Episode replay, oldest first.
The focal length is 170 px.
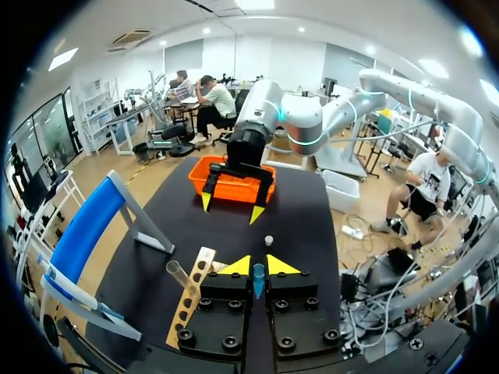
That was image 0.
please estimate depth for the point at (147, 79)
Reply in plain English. It's roughly 3.41 meters from the lens.
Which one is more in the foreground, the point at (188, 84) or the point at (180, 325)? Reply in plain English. It looks like the point at (180, 325) is nearer.
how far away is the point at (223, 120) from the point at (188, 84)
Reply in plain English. Looks like 1.05 meters.
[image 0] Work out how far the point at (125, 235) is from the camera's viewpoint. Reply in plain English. 0.43 meters, roughly.
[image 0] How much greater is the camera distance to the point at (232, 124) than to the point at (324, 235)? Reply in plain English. 1.76 meters behind.
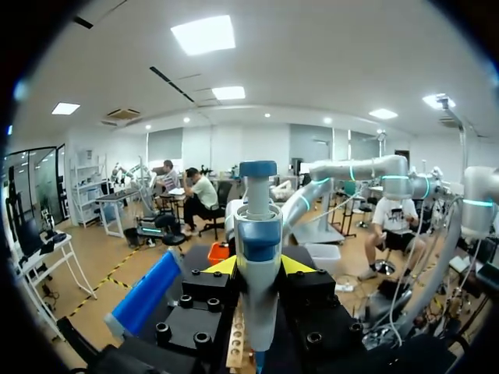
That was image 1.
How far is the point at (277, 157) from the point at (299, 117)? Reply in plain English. Close to 1.58 meters.
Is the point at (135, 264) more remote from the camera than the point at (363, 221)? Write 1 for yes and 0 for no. 0
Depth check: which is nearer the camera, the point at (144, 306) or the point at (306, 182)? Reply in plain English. That would be the point at (144, 306).
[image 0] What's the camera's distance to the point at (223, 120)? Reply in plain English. Looks like 2.21 meters.
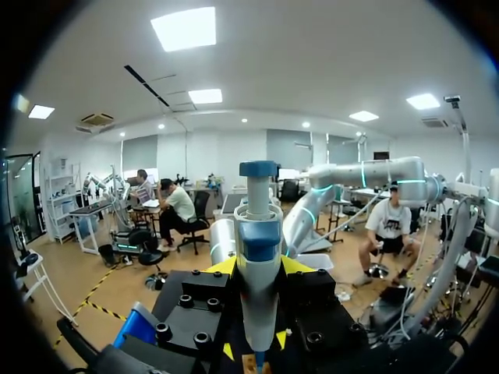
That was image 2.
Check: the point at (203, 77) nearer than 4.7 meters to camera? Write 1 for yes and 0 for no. 1
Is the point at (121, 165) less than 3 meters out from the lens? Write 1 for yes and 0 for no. 0
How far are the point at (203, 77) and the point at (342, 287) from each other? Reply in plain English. I get 3.29 meters.
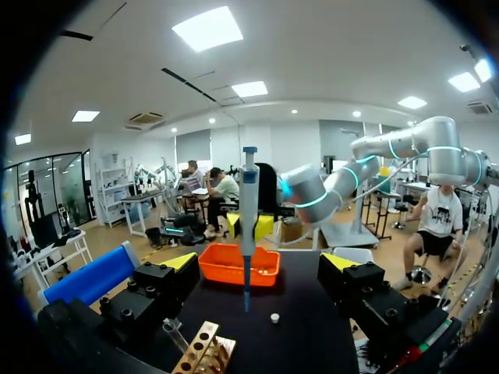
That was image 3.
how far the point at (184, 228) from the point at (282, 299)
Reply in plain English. roughly 2.42 meters
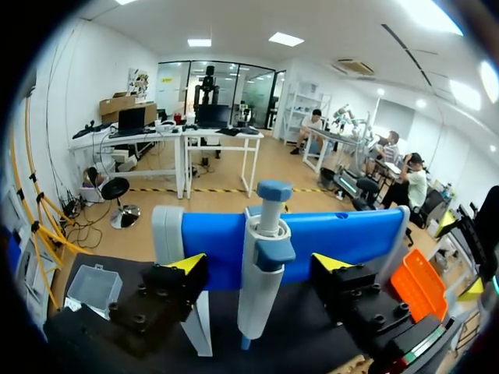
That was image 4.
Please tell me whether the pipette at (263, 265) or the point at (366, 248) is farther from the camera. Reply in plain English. I'd go with the point at (366, 248).
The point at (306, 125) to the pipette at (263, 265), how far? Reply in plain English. About 3.94 meters, straight-line.
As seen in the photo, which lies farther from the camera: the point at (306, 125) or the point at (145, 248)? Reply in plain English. Looks like the point at (306, 125).
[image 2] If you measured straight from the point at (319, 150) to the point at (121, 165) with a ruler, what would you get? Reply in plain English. The distance is about 7.43 meters.
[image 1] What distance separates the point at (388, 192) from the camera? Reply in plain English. It's about 0.50 meters away.
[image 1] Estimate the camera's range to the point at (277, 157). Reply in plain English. Looks like 5.42 meters.
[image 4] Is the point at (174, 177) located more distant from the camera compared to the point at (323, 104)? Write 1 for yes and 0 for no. 0
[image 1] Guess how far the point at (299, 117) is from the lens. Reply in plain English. The depth is 4.32 meters.
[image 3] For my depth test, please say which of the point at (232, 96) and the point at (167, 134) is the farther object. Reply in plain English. The more distant is the point at (167, 134).
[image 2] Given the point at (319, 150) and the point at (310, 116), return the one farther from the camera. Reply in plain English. That would be the point at (319, 150).
